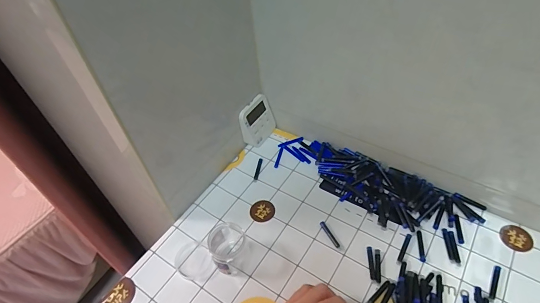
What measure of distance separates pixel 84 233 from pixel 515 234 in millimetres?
978

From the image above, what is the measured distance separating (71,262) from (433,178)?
946 millimetres

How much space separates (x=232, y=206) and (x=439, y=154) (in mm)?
334

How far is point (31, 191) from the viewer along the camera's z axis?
0.920m

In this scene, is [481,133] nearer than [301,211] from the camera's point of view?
Yes

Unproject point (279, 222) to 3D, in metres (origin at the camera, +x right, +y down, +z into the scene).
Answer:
(0.015, 0.112, 0.526)

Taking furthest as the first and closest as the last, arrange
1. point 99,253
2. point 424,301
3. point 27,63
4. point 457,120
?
1. point 99,253
2. point 27,63
3. point 457,120
4. point 424,301

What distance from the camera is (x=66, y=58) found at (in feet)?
1.639

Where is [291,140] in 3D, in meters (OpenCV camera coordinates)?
(0.042, -0.021, 0.642)

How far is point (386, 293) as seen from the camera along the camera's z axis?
43.6cm

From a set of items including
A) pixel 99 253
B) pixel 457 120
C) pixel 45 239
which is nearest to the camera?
pixel 457 120

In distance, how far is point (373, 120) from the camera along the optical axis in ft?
1.806

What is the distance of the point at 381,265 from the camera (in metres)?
0.464

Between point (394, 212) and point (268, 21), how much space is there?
0.356 meters

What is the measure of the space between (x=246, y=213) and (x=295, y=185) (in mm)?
97

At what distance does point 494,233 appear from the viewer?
486 mm

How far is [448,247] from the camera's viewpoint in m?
0.476

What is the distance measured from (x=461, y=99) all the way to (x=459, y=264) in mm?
225

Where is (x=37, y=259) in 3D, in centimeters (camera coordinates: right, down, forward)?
(-60.0, 28.0, 86.6)

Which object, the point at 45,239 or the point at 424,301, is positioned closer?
the point at 424,301

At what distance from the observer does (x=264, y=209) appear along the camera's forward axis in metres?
0.546

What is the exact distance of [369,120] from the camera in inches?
21.87
